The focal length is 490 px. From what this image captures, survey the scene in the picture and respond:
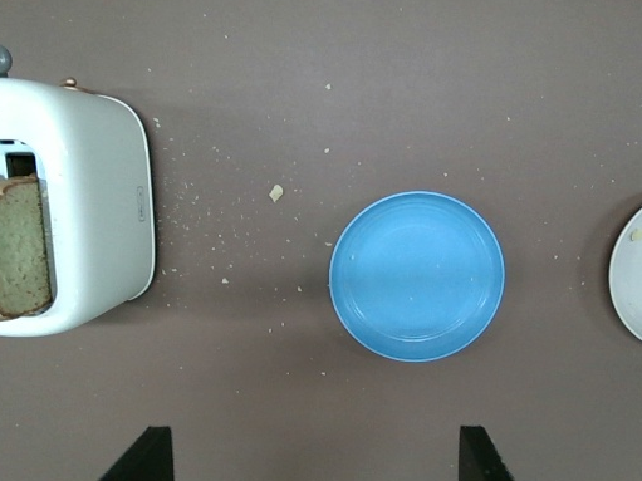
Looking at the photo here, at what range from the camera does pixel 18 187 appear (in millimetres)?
395

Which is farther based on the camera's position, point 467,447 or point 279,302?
point 279,302

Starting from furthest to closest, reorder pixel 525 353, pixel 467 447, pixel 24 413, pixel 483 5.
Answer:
1. pixel 24 413
2. pixel 525 353
3. pixel 483 5
4. pixel 467 447

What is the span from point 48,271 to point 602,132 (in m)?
0.581

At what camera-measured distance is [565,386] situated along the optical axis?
0.576 metres

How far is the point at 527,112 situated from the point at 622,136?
11.2cm

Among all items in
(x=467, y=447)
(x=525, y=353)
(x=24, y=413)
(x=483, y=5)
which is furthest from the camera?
(x=24, y=413)

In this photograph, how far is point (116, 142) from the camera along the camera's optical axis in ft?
1.605

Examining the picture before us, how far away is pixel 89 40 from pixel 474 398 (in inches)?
24.07

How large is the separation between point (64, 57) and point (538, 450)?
2.400 feet

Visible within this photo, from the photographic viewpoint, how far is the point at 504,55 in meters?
0.528

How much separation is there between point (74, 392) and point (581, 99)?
2.295 feet

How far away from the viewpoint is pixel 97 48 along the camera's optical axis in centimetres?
55.8

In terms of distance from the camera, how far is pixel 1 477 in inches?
25.43

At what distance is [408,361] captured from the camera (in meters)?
0.566

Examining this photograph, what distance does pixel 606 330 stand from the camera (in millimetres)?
562

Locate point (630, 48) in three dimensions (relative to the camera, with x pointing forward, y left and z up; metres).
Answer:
(0.517, -0.339, 0.211)

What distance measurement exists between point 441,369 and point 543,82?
353mm

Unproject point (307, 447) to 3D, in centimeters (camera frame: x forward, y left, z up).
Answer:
(61.1, 1.7, -26.3)

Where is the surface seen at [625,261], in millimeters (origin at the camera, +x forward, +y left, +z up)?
(537, -349, -24)

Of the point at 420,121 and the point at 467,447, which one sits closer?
the point at 467,447

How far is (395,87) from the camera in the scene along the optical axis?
1.776ft

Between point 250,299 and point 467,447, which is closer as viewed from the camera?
point 467,447
